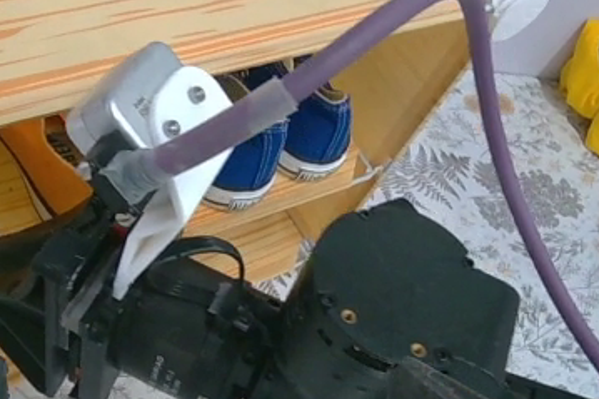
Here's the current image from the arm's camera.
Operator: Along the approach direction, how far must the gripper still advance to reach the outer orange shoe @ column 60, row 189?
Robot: 8.2 in
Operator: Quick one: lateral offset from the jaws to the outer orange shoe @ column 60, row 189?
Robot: 3.3 in left
